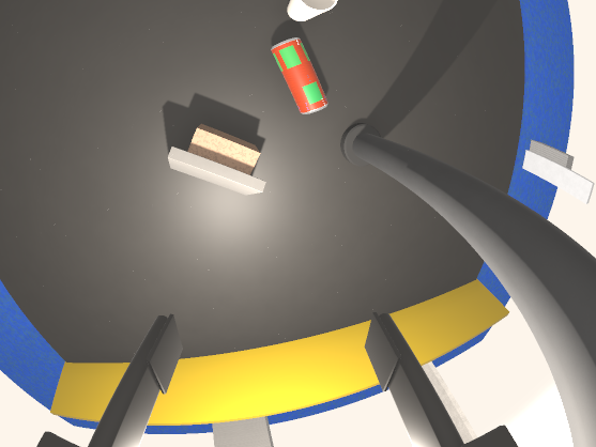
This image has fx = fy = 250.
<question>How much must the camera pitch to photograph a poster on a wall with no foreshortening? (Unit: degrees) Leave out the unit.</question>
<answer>58</answer>
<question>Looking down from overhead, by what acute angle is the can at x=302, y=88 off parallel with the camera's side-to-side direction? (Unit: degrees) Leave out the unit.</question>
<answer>68</answer>
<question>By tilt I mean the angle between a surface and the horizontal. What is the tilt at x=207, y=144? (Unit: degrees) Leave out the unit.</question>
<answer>0</answer>
